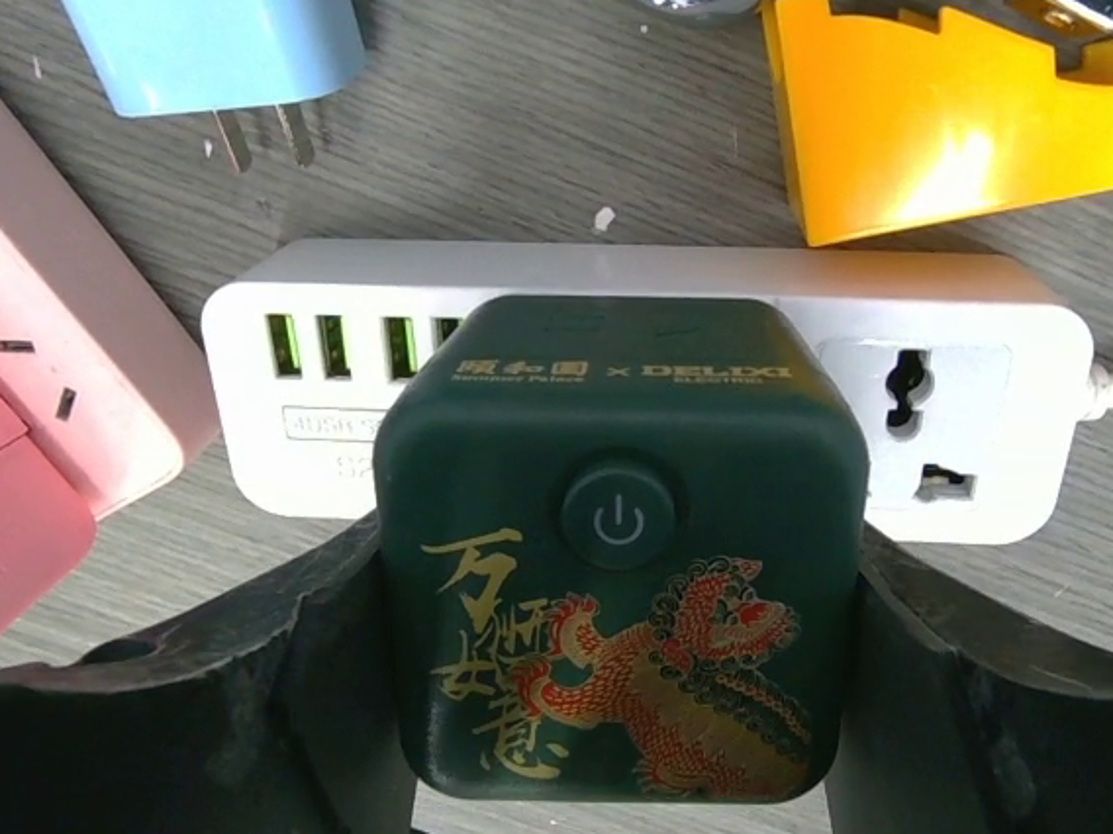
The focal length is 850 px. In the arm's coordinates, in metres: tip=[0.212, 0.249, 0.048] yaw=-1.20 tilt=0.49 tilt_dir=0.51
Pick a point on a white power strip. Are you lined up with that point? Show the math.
White power strip: at (961, 398)
Where the gripper would land: (624, 503)
Offset right in the image ≈ 0.059 m
Offset up in the image ≈ 0.017 m
Image right, in the arm's axes = (cos(yaw), sin(yaw)) = (cos(-1.20), sin(-1.20)) = (0.362, -0.932)
Image up, in the arm's axes = (-sin(yaw), cos(yaw)) = (0.932, 0.362)
Move = offset right × image right + offset up × image up = 0.059 × (0.362, -0.932) + 0.017 × (0.932, 0.362) = (0.037, -0.049) m
Target = tip + move = (0.212, 0.249) + (0.037, -0.049) = (0.249, 0.200) m
Length of the move = √(0.037² + (-0.049)²) = 0.061 m
Lined up (within 0.02 m)? 0.061 ≥ 0.02, so no
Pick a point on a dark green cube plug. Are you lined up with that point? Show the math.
Dark green cube plug: at (618, 582)
Where the gripper would land: (624, 503)
Offset right in the image ≈ 0.004 m
Offset up in the image ≈ 0.018 m (measured in the arm's xy plane; from this camera angle, the point appears below the landing spot)
Image right, in the arm's axes = (cos(yaw), sin(yaw)) = (cos(-1.20), sin(-1.20)) = (0.362, -0.932)
Image up, in the arm's axes = (-sin(yaw), cos(yaw)) = (0.932, 0.362)
Move = offset right × image right + offset up × image up = 0.004 × (0.362, -0.932) + 0.018 × (0.932, 0.362) = (0.018, 0.003) m
Target = tip + move = (0.212, 0.249) + (0.018, 0.003) = (0.230, 0.252) m
Length of the move = √(0.018² + 0.003²) = 0.018 m
Lined up (within 0.02 m)? 0.018 < 0.02, so yes
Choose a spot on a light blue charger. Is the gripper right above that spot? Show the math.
Light blue charger: at (198, 14)
Where the gripper would land: (624, 503)
Offset right in the image ≈ -0.067 m
Offset up in the image ≈ 0.079 m
Image right, in the arm's axes = (cos(yaw), sin(yaw)) = (cos(-1.20), sin(-1.20)) = (0.362, -0.932)
Image up, in the arm's axes = (-sin(yaw), cos(yaw)) = (0.932, 0.362)
Move = offset right × image right + offset up × image up = -0.067 × (0.362, -0.932) + 0.079 × (0.932, 0.362) = (0.049, 0.091) m
Target = tip + move = (0.212, 0.249) + (0.049, 0.091) = (0.261, 0.340) m
Length of the move = √(0.049² + 0.091²) = 0.103 m
Lined up (within 0.02 m)? 0.103 ≥ 0.02, so no
